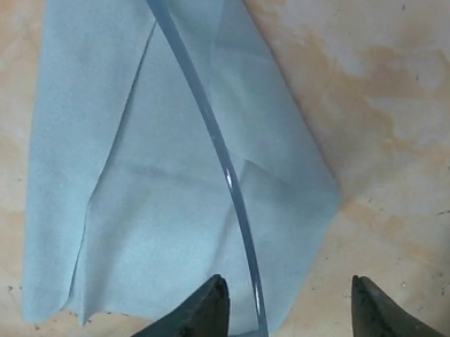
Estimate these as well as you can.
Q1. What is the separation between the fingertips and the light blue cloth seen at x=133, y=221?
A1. About 2.4 inches.

